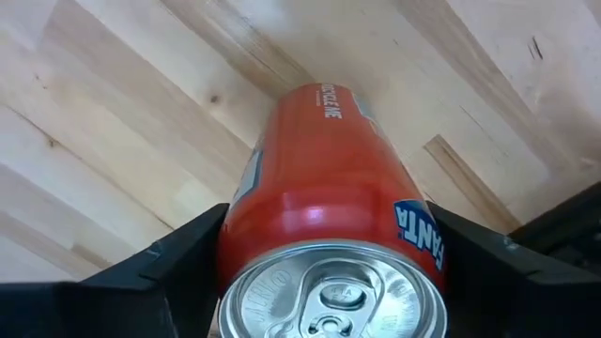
fingertips → the red soda can at 324,189 = 4.4 centimeters.
